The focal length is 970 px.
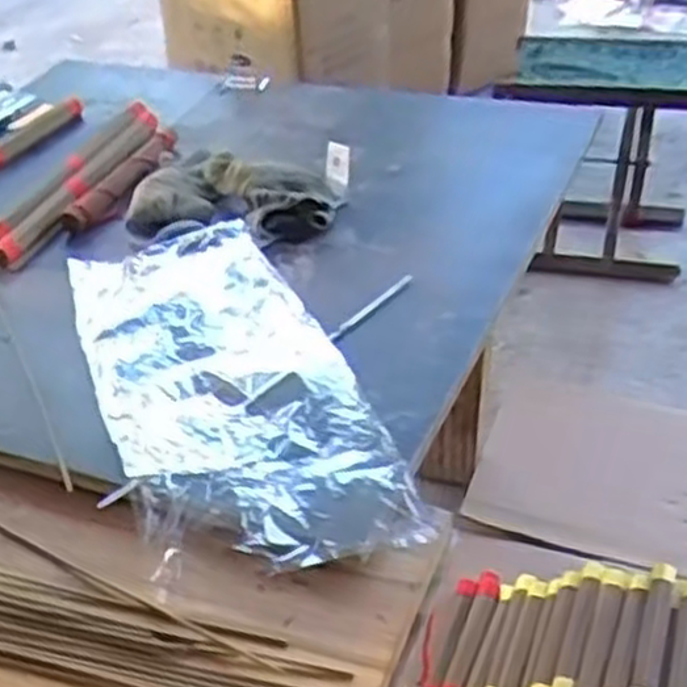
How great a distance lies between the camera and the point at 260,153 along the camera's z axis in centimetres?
106.7

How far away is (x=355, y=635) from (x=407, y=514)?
0.086 meters

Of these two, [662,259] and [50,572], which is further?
[662,259]

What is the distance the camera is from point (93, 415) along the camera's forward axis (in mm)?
636

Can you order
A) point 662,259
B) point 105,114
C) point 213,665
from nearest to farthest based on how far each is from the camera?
point 213,665 → point 105,114 → point 662,259

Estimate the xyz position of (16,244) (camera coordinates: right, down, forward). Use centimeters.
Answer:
(-29.0, -8.8, 84.4)

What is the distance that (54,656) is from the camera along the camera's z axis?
512 millimetres

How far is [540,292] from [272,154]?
60.4cm

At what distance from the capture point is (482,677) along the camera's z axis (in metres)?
1.010

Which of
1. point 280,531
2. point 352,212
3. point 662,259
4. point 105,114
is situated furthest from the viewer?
point 662,259

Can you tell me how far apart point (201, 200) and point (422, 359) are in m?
0.296

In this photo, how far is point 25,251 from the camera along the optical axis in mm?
849

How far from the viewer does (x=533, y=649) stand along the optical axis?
0.978m

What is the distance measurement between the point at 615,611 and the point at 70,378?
0.561 meters

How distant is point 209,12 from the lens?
1854 mm

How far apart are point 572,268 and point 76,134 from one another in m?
0.815

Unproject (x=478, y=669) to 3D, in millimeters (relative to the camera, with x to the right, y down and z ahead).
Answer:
(141, 341, 1014)

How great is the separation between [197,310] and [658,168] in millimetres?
1336

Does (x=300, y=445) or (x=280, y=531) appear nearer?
(x=280, y=531)

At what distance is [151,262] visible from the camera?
792mm

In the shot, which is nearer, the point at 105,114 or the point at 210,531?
the point at 210,531

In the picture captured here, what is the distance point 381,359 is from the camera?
690mm

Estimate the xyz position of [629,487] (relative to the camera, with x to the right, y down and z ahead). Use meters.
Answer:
(0.333, 0.171, 1.176)
